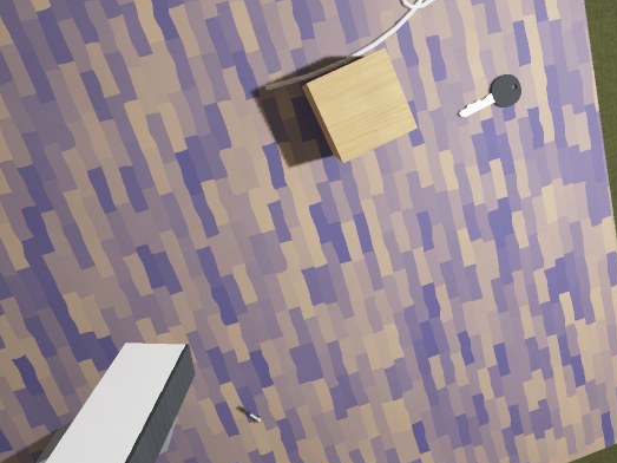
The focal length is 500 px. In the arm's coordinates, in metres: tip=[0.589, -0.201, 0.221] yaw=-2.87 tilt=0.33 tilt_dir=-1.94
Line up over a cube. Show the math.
Cube: pixel (360, 105)
Where the gripper would land: (315, 182)
Offset right in the picture ≈ 0.027 m
Offset up in the picture ≈ 0.060 m
Picture right, in the arm's axes = (cos(yaw), sin(yaw)) = (cos(-2.87), sin(-2.87)) = (-0.963, -0.268)
Picture up, in the arm's axes = (-sin(yaw), cos(yaw)) = (0.268, -0.963)
Move = offset right · picture right + offset up · picture up = 0.027 · (-0.963, -0.268) + 0.060 · (0.268, -0.963) = (-0.010, -0.065) m
Goal = tip + move = (0.589, -0.201) + (-0.010, -0.065) = (0.579, -0.266) m
Distance to move = √((-0.010)² + (-0.065)²) = 0.066 m
Lined up already (within 0.02 m)? 0.066 ≥ 0.02, so no
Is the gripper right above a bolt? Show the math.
Bolt: pixel (249, 413)
Where the gripper would land: (315, 182)
Offset right in the picture ≈ -0.057 m
Offset up in the picture ≈ -0.201 m
Picture right, in the arm's axes = (cos(yaw), sin(yaw)) = (cos(-2.87), sin(-2.87)) = (-0.963, -0.268)
Picture up, in the arm's axes = (-sin(yaw), cos(yaw)) = (0.268, -0.963)
Move = offset right · picture right + offset up · picture up = -0.057 · (-0.963, -0.268) + (-0.201) · (0.268, -0.963) = (0.001, 0.209) m
Goal = tip + move = (0.589, -0.201) + (0.001, 0.209) = (0.590, 0.008) m
Distance to move = √(0.001² + 0.209²) = 0.209 m
Lined up (within 0.02 m)? 0.209 ≥ 0.02, so no
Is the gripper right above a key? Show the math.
Key: pixel (498, 95)
Where the gripper would land: (315, 182)
Offset right in the picture ≈ 0.152 m
Offset up in the picture ≈ 0.071 m
Picture right, in the arm's axes = (cos(yaw), sin(yaw)) = (cos(-2.87), sin(-2.87)) = (-0.963, -0.268)
Picture up, in the arm's axes = (-sin(yaw), cos(yaw)) = (0.268, -0.963)
Move = offset right · picture right + offset up · picture up = 0.152 · (-0.963, -0.268) + 0.071 · (0.268, -0.963) = (-0.127, -0.109) m
Goal = tip + move = (0.589, -0.201) + (-0.127, -0.109) = (0.462, -0.310) m
Distance to move = √((-0.127)² + (-0.109)²) = 0.167 m
Lined up (within 0.02 m)? 0.167 ≥ 0.02, so no
